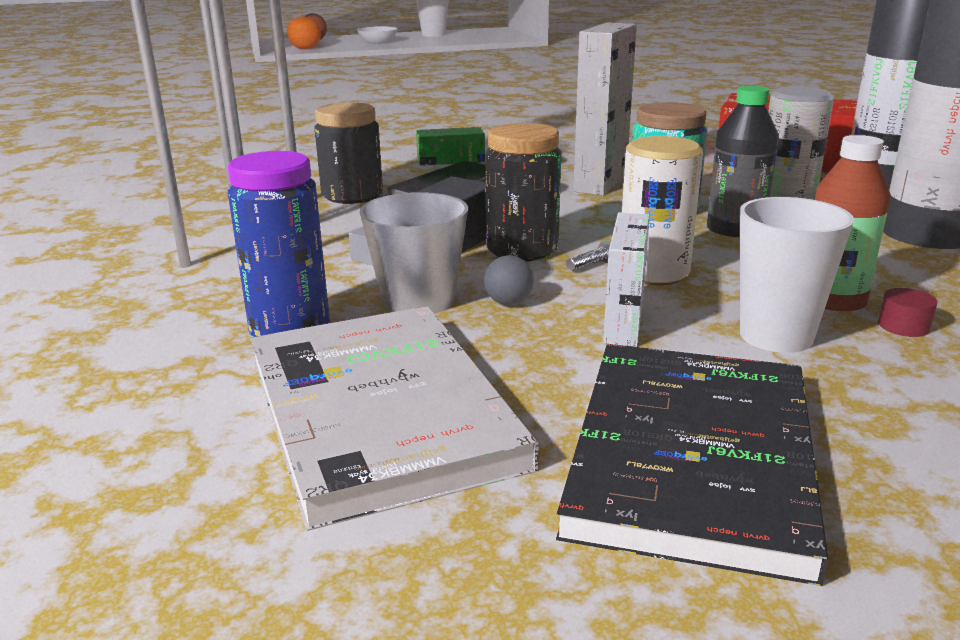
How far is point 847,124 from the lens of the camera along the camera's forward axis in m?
1.032

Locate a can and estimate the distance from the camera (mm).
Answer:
(667, 201), 716 mm

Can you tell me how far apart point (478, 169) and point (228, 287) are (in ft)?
1.361

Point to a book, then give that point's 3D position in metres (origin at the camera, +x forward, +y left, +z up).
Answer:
(385, 415), at (0.526, 0.060, -0.060)

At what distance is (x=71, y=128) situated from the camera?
52.74 inches

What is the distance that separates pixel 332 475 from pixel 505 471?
0.103 meters

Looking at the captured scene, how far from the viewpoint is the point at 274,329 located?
646 mm

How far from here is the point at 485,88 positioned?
1.592 metres

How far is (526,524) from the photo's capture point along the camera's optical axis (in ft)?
1.525

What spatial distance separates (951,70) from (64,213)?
93.7 centimetres

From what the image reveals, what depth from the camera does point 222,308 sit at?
0.724 m

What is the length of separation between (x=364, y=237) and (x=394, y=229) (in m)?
0.145

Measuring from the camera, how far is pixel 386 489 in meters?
0.473

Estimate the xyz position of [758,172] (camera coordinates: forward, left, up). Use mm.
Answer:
(832, -278, 147)

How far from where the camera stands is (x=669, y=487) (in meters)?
0.463

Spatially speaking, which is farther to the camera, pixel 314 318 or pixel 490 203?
pixel 490 203

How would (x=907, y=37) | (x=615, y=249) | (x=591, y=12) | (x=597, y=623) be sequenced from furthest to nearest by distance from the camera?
(x=591, y=12), (x=907, y=37), (x=615, y=249), (x=597, y=623)

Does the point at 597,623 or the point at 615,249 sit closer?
the point at 597,623

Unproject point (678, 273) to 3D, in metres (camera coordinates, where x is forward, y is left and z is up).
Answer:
(0.750, -0.179, 0.042)
